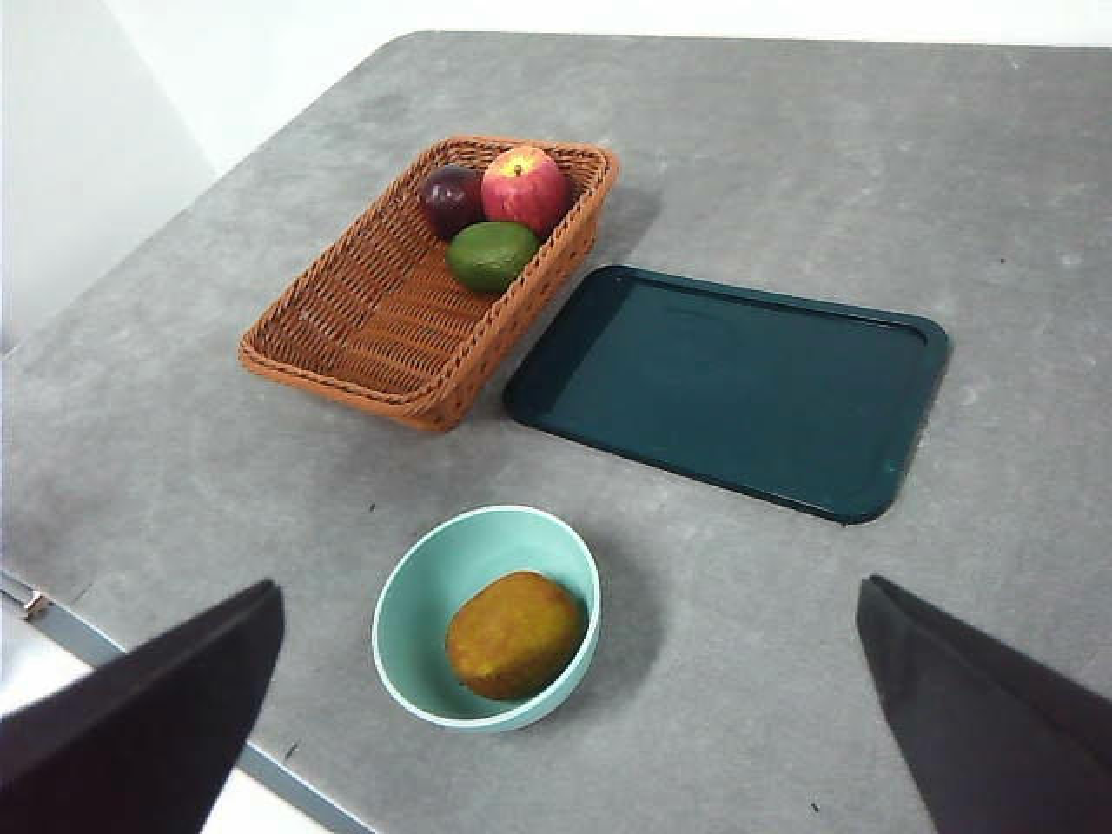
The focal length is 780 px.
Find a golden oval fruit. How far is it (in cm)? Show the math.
Location: (516, 636)
Opposite edges: (464, 685), (561, 588)
Apparent size = √((561 − 464)² + (685 − 588)²) = 137 px
True size ≈ 6.9 cm
Depth = focal length × true size / apparent size = 780 × 6.9 / 137 = 39.3 cm
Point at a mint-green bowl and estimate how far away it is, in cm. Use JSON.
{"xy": [410, 650], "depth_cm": 41.2}
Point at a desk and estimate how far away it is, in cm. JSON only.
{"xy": [730, 593], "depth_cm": 43.0}
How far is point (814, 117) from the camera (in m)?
0.696
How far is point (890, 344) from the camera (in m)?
0.508
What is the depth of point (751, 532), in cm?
45.0
